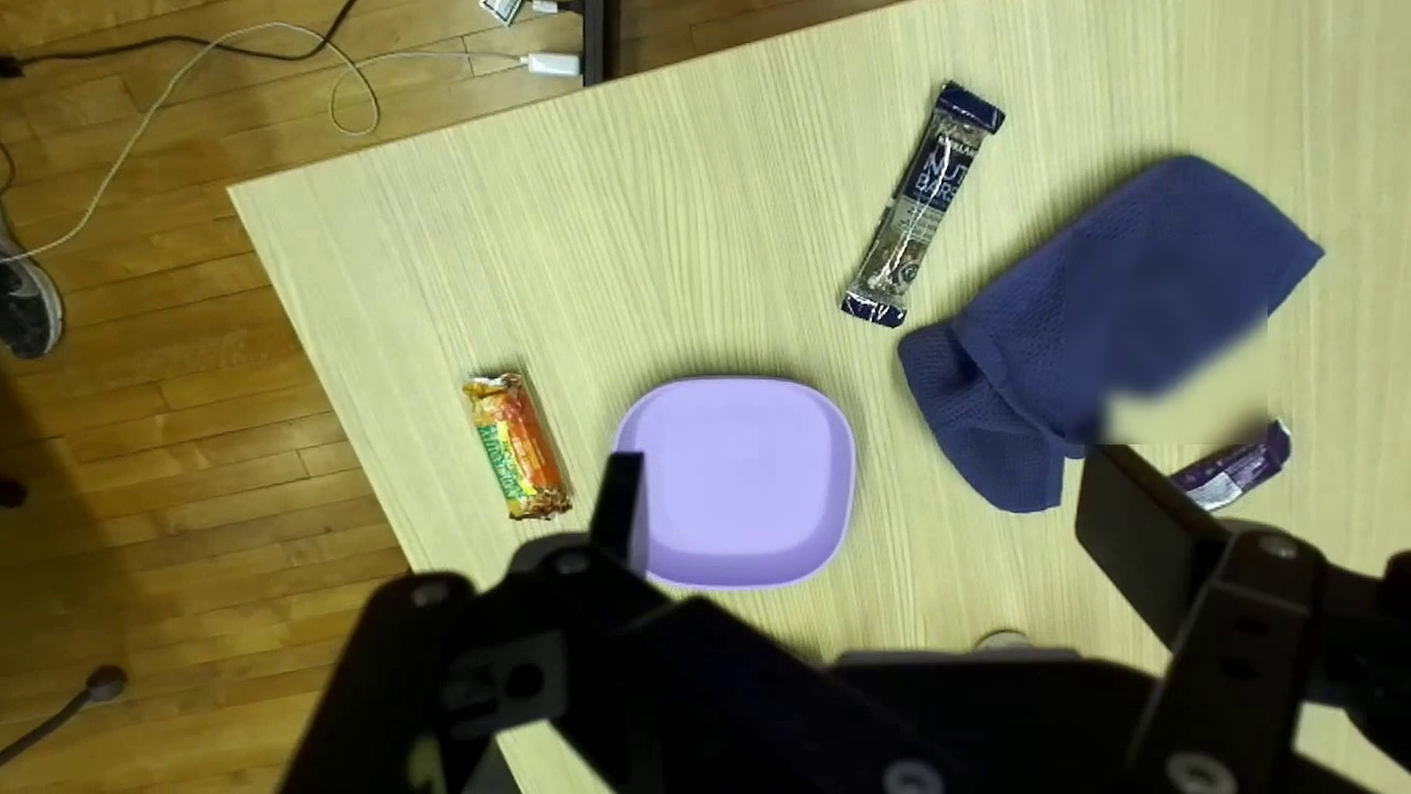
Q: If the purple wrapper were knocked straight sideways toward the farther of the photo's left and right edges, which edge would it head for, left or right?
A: Left.
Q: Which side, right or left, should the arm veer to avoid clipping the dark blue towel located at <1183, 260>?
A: Left.
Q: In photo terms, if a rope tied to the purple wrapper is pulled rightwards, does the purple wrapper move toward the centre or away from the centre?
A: Away from the centre.
